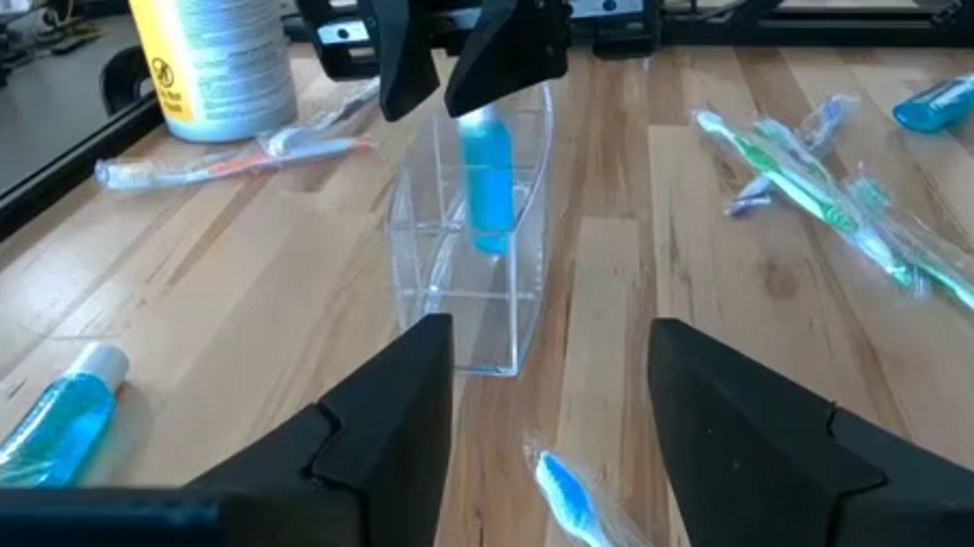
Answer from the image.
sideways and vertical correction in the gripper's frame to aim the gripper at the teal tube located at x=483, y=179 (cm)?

1.3 cm left; 4.1 cm down

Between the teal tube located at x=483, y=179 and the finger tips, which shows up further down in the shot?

the finger tips

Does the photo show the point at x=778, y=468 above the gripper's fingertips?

no

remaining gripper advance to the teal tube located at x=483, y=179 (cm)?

25.9 cm

